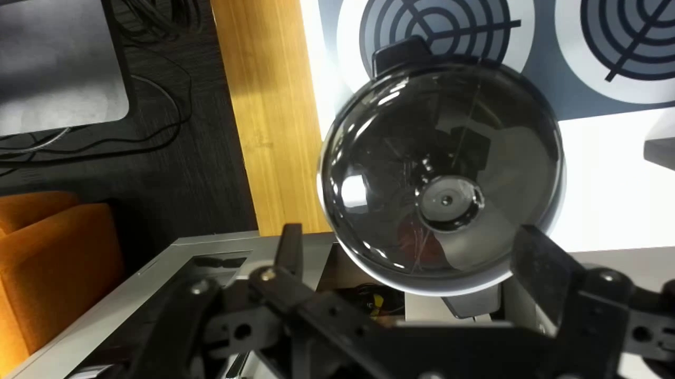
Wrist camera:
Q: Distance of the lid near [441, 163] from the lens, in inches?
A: 6.8 in
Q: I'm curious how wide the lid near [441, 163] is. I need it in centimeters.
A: 11.0 cm
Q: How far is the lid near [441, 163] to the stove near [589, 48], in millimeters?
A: 132 mm
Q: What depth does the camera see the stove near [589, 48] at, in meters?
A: 0.224 m
